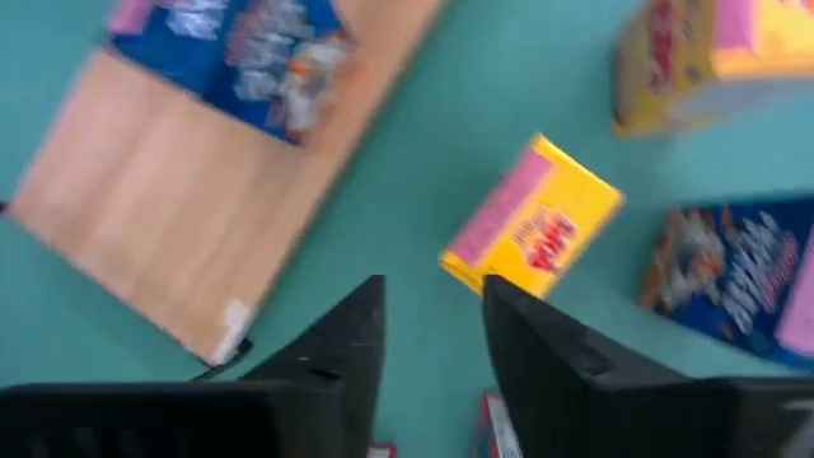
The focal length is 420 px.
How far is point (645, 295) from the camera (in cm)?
27.5
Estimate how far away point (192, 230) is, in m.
0.285
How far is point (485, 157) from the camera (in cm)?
30.1
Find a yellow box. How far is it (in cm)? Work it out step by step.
Location: (534, 235)
Opposite edges: (490, 197), (572, 263)
Apparent size = √((572 − 490)² + (263 − 197)²) = 105 px
Real size ≈ 4.5 cm
Depth = focal length × real size / apparent size = 420 × 4.5 / 105 = 18.0 cm
